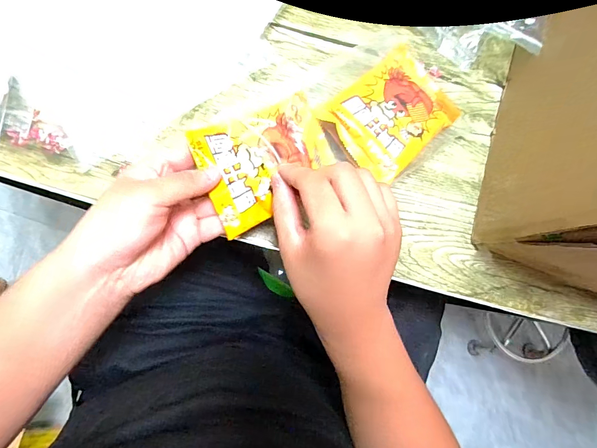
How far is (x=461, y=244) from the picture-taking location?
13.68 inches

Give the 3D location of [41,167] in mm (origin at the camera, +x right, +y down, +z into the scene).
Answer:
(-235, -52, 314)

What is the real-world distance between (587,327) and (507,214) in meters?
0.17

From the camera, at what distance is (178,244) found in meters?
0.28

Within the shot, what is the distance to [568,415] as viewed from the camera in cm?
115.6

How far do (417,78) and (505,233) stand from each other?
0.563 ft

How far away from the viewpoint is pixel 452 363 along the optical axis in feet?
3.56

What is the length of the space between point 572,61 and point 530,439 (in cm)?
126.2

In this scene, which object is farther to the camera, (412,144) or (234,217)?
(412,144)

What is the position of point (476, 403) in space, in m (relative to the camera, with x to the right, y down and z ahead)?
(0.561, 0.567, 1.084)

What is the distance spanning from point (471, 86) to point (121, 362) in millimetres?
480

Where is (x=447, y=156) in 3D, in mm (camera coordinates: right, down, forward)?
(154, -70, 356)

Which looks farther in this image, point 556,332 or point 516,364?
point 516,364

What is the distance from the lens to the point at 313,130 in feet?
0.99

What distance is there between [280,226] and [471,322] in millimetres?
1044

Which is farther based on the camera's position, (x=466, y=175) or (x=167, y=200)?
(x=466, y=175)

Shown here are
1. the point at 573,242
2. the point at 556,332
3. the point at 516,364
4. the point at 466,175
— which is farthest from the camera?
the point at 516,364

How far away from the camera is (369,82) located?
325 millimetres

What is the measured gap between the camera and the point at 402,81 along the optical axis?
1.097 feet

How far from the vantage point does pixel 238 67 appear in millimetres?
343

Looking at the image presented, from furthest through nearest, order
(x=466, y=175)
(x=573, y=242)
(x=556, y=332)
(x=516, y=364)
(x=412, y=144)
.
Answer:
(x=516, y=364) → (x=556, y=332) → (x=466, y=175) → (x=412, y=144) → (x=573, y=242)

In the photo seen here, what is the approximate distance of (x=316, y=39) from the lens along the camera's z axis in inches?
14.20

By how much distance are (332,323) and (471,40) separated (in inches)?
13.27
